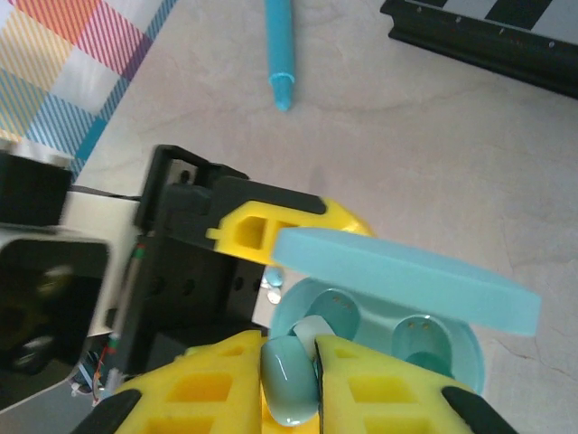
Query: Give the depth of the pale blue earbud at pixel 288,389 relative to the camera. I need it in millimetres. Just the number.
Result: 74
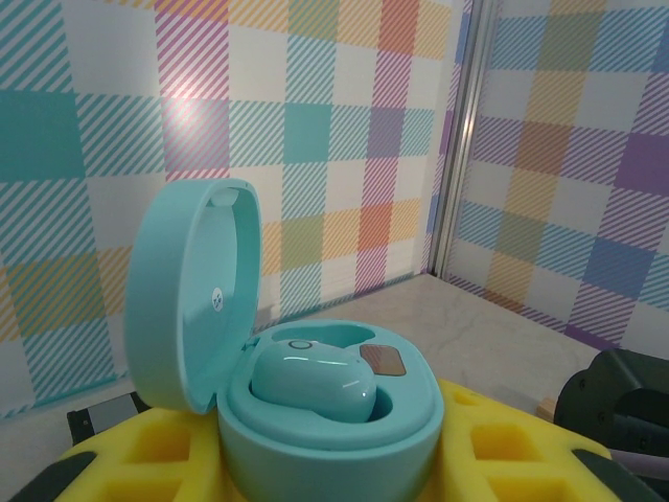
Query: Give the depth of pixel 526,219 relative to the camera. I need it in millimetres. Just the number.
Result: 801
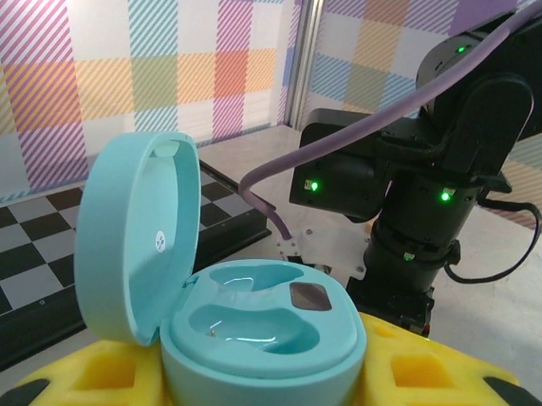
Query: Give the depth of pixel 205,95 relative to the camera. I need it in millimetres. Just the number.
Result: 710
